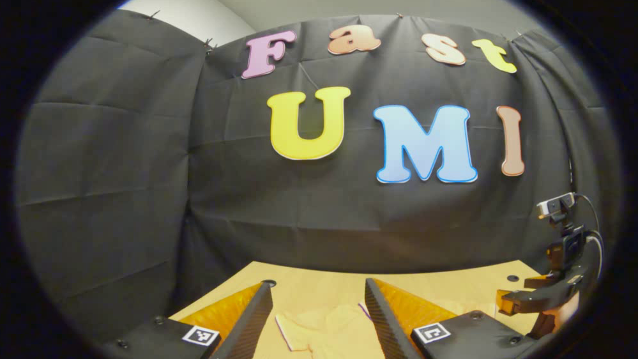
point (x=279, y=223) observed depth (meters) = 0.80
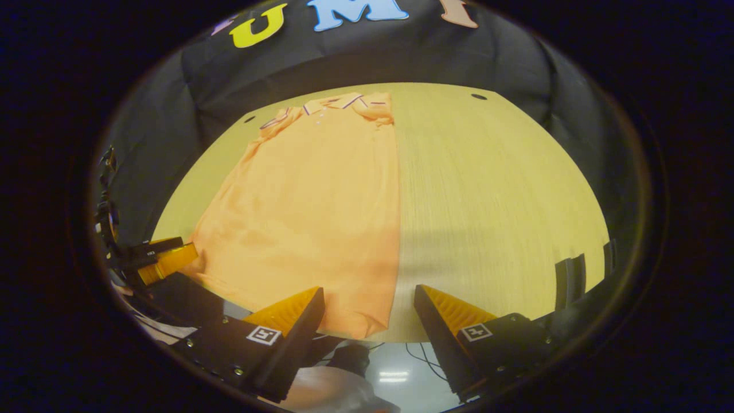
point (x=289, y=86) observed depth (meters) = 0.55
